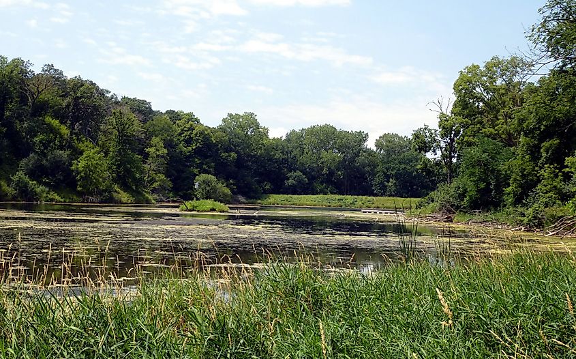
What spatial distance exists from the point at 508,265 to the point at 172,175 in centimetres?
7293

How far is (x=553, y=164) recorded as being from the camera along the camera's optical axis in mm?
27875

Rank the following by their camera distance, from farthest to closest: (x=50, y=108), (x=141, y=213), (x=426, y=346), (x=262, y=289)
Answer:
(x=50, y=108)
(x=141, y=213)
(x=262, y=289)
(x=426, y=346)

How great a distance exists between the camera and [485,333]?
5148 millimetres

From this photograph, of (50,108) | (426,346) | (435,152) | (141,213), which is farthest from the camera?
(50,108)

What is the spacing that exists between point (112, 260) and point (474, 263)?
9.11 meters

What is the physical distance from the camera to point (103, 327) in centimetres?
533

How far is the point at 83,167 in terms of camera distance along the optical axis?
55.1 m

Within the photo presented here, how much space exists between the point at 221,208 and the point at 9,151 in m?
24.2

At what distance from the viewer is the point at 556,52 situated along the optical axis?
2353cm

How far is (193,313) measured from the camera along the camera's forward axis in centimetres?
575

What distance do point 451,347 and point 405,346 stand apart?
0.47m

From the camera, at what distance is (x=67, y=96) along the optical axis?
6562cm

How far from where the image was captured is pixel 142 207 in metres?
51.0

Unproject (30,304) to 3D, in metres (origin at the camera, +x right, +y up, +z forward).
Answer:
(-2.83, -1.38, 6.03)

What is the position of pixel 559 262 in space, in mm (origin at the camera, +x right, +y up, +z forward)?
(3913, -1191, 7887)

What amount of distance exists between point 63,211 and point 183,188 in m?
42.7

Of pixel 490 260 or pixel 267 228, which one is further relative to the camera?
pixel 267 228

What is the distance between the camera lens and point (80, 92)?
6406 cm

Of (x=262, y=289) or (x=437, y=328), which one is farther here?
(x=262, y=289)

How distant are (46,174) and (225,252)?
146 feet

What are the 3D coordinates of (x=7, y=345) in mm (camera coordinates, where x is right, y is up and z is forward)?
(-2611, -1541, 5109)

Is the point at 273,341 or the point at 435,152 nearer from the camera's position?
the point at 273,341
